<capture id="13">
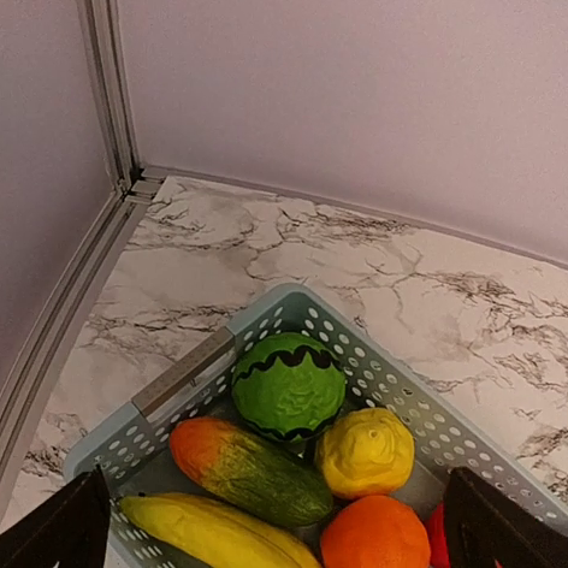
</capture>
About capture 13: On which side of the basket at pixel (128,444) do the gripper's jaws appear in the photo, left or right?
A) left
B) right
B
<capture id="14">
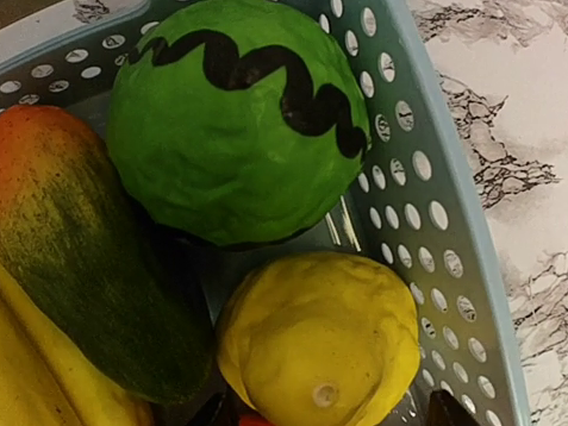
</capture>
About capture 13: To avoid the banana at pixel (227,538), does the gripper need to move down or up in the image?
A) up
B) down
A
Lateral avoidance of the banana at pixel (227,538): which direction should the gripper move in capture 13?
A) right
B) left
A
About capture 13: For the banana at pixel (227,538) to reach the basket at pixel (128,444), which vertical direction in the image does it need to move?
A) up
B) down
A
